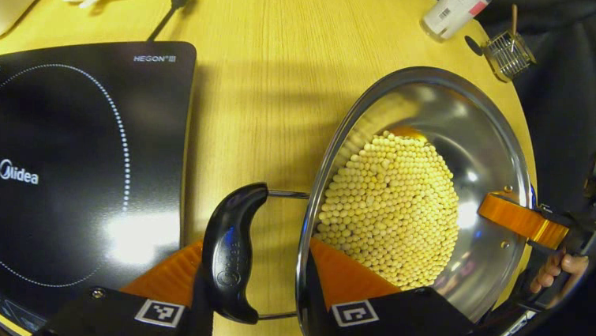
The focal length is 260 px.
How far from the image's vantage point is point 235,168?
0.21 m

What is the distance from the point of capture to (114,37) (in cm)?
18.6

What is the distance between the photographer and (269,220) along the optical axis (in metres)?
0.21

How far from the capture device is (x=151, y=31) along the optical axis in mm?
200

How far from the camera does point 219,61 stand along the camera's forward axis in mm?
221

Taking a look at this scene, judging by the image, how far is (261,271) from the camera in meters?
0.20

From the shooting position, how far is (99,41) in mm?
179

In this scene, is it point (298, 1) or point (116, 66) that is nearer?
point (116, 66)

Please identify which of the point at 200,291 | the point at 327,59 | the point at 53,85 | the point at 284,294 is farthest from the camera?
the point at 327,59

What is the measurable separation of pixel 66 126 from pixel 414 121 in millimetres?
288

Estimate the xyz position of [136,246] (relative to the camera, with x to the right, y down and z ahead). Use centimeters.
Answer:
(-10.1, 6.3, 13.3)

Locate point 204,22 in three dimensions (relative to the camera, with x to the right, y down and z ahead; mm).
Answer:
(-100, -183, 223)

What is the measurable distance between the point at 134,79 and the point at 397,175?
231 mm

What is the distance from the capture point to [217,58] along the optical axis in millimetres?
221

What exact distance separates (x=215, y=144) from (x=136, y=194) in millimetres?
87

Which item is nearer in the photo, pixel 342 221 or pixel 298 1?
pixel 342 221

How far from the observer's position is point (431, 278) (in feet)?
0.64

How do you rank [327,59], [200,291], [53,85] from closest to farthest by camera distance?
[200,291] < [53,85] < [327,59]

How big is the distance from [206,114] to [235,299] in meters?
0.17

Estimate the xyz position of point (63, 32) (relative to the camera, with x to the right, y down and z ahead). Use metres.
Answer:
(-0.279, -0.176, 0.159)

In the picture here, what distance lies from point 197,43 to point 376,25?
25.8 cm

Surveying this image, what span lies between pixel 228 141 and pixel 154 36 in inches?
5.41

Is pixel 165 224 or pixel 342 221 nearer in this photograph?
pixel 165 224
